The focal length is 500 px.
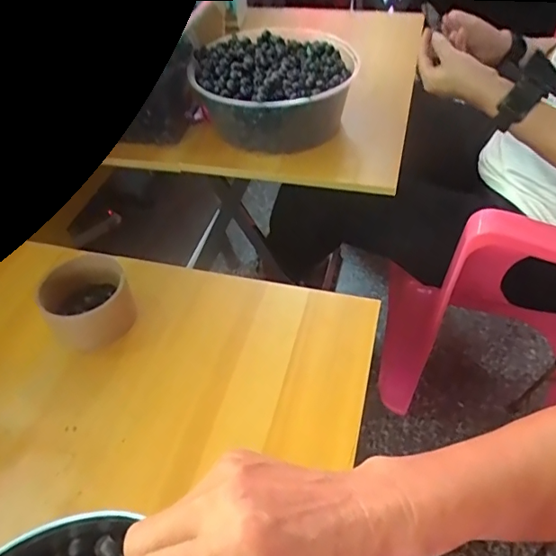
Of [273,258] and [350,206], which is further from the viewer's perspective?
[273,258]

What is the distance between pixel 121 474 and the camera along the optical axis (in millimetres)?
397

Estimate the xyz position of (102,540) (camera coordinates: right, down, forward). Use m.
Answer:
(-0.115, 0.172, 0.329)

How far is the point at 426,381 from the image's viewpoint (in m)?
1.038

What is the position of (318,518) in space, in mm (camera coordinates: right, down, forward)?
(18, 108, 225)

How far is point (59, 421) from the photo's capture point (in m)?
0.435

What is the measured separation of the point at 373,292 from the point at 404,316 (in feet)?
1.250

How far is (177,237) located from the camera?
1.465 metres

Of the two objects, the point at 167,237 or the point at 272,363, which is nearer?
the point at 272,363

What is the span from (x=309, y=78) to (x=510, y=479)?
0.564 metres

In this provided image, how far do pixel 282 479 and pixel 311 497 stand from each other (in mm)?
17

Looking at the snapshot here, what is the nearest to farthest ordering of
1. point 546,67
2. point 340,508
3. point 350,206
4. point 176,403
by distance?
1. point 340,508
2. point 176,403
3. point 546,67
4. point 350,206

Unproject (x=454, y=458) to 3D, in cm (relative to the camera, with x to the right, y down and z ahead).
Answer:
(9.7, 9.9, 27.6)

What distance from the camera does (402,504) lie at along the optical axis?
0.243 metres

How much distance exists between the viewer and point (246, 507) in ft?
0.707

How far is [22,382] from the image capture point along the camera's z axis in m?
0.458

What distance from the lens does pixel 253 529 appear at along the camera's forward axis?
0.680ft

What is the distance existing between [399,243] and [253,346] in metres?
0.412

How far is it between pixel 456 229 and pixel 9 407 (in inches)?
23.84

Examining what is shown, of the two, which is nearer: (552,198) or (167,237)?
(552,198)

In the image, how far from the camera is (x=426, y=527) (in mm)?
240

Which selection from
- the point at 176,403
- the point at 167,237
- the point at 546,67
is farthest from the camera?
the point at 167,237

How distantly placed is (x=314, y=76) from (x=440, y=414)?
680mm
